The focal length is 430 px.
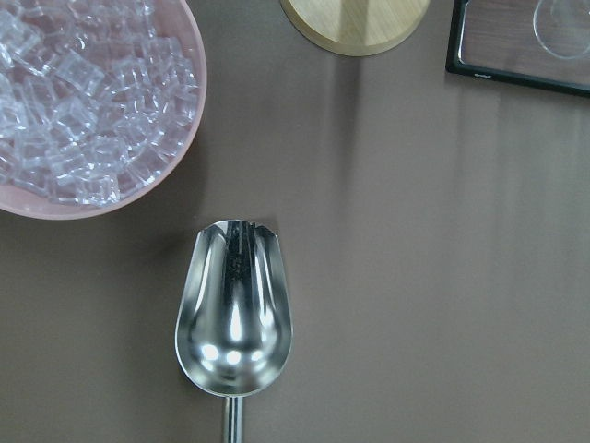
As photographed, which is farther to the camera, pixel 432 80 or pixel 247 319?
pixel 432 80

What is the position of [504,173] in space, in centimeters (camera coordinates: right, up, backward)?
(20.3, 4.5, -41.5)

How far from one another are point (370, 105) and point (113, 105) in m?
0.225

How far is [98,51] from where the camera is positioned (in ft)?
1.107

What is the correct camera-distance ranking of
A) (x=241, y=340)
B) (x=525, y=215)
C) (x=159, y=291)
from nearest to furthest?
1. (x=241, y=340)
2. (x=159, y=291)
3. (x=525, y=215)

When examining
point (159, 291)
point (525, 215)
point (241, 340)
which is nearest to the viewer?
point (241, 340)

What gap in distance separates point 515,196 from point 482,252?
64 mm

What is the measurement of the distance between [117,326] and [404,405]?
0.278m

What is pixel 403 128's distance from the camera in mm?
406

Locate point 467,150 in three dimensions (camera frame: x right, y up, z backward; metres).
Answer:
(0.166, 0.067, -0.412)

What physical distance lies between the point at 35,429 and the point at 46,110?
0.918 feet

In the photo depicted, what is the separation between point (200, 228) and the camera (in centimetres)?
39.0

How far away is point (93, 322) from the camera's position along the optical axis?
0.382m

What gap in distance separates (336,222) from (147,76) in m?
0.205

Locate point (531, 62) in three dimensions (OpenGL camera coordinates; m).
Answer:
(0.228, 0.153, -0.411)

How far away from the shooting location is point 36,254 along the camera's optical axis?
378 mm

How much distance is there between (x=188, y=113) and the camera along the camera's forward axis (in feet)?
1.031

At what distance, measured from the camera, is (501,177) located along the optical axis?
1.362 ft

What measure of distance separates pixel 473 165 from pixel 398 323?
0.552 feet

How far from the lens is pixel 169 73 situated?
0.333m

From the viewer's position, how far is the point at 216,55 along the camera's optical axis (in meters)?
0.391

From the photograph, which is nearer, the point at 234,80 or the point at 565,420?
the point at 234,80

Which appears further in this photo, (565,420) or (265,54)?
(565,420)
